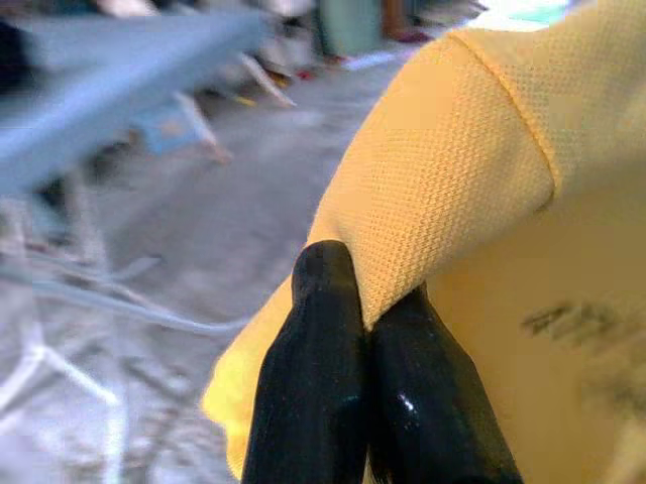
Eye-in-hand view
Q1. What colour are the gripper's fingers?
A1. The gripper's fingers are black.

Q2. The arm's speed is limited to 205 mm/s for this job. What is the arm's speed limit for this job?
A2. The arm's speed limit is 205 mm/s.

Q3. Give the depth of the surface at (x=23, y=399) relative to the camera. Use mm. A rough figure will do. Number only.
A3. 1029

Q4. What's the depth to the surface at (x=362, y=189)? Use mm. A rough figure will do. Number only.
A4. 77

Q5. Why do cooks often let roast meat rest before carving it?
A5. Resting helps the meat hold on to more of its juices when it is cut.

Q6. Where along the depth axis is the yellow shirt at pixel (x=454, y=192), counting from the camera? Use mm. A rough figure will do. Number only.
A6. 68

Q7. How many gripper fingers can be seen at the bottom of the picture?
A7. Two fingers.

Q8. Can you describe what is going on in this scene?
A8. A gripper with dark, shiny fingers is pinching a piece of yellow textured fabric. Behind it is a blurry, cluttered space with a grey floor and a blue flat surface on the left.

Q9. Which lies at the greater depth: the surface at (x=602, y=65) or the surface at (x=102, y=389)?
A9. surface at (x=102, y=389)

